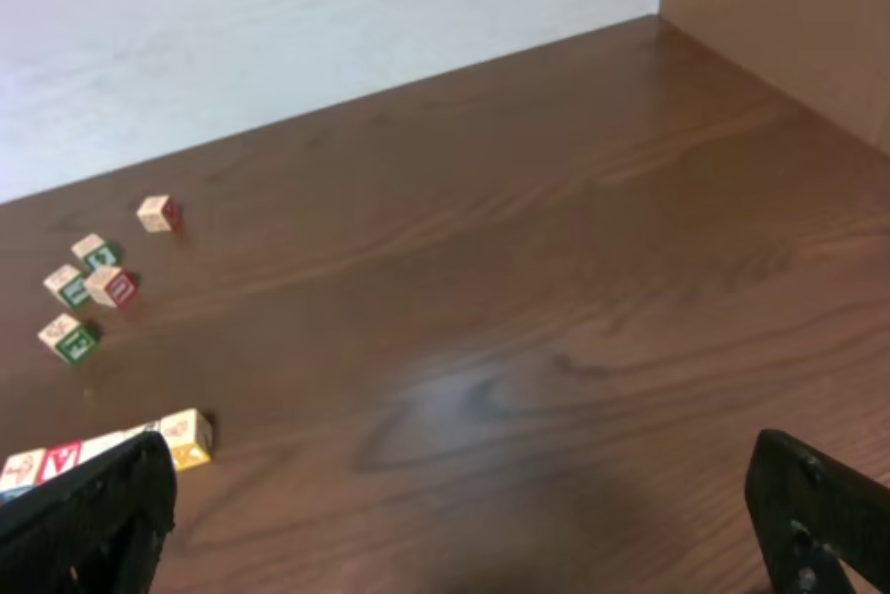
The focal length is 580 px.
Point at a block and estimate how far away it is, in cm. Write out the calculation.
Position in the image: (65, 335)
Opposite edges: (52, 323), (85, 356)
Size in the image = sqrt((85 - 52)^2 + (356 - 323)^2) = 47 px
True size: about 4.2 cm
Depth = focal length * true size / size in the image = 580 * 4.2 / 47 = 51.8 cm
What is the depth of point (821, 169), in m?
0.57
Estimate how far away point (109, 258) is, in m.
0.64
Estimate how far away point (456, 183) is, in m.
0.65
